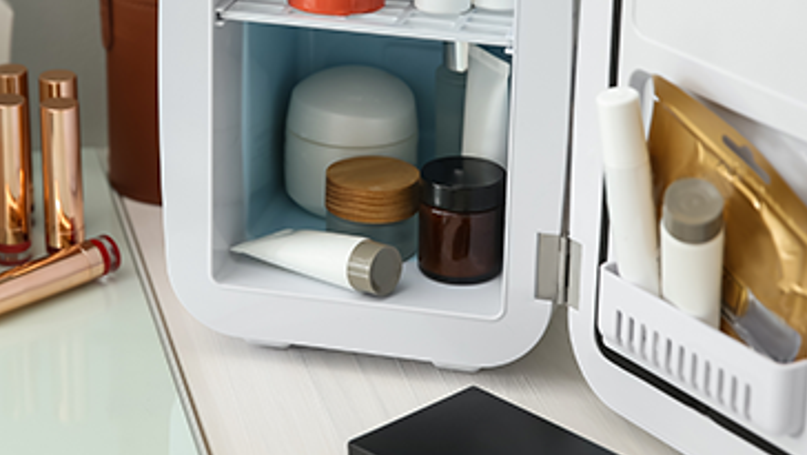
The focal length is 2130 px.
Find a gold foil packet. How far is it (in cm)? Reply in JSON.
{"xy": [752, 223], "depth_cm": 79.5}
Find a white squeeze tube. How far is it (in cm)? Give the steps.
Position in the image: (628, 187)
Edges: (615, 87), (648, 291)
Size in pixels = √((648 − 615)² + (291 − 87)²) = 207 px
Physical size ≈ 7.9 cm
Depth = focal length × physical size / size in pixels = 2130 × 7.9 / 207 = 81.3 cm
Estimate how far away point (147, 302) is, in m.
1.005
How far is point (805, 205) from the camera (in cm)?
78.1
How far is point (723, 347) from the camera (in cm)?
80.7
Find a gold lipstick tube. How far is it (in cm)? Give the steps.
Position in the image: (9, 178)
Edges: (7, 94), (12, 263)
Size in pixels = √((12 − 7)² + (263 − 94)²) = 169 px
Physical size ≈ 8.1 cm
Depth = focal length × physical size / size in pixels = 2130 × 8.1 / 169 = 102.1 cm
